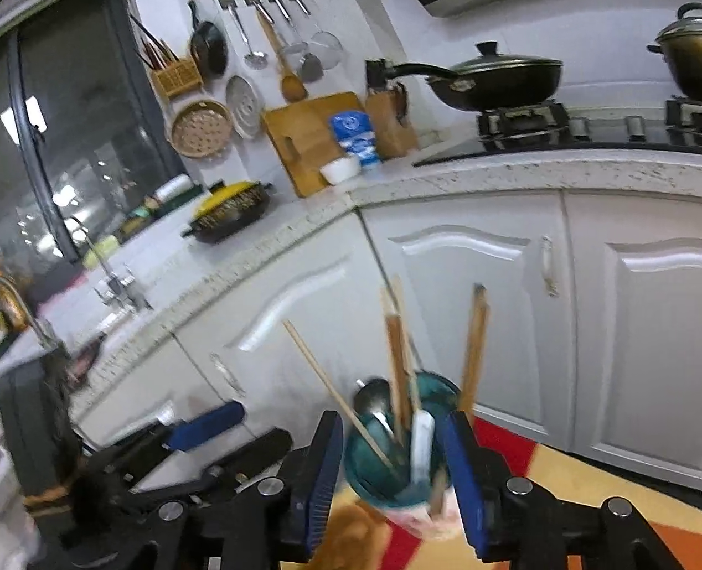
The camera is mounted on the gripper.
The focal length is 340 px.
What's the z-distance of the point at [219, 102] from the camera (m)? approx. 0.976 meters
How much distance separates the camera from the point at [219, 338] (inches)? approx. 22.9 inches
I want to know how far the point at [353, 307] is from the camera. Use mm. approx. 774 millimeters
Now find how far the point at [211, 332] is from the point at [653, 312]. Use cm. approx. 73.1 centimeters
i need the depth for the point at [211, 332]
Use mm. approx. 571 millimeters
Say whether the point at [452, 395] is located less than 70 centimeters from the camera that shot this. yep
